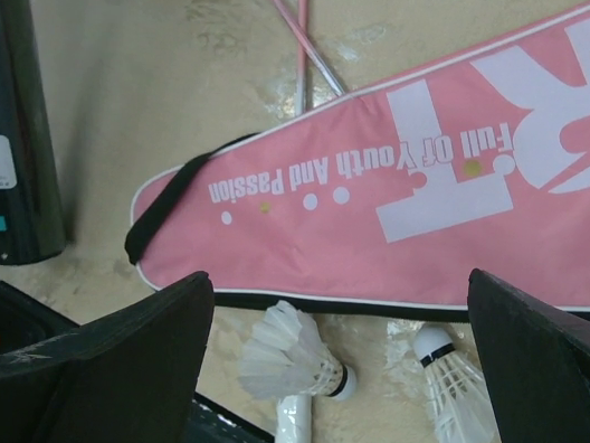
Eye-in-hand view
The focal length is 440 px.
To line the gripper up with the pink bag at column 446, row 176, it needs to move 6.6 cm right.
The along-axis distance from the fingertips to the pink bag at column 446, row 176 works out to 12.0 cm.
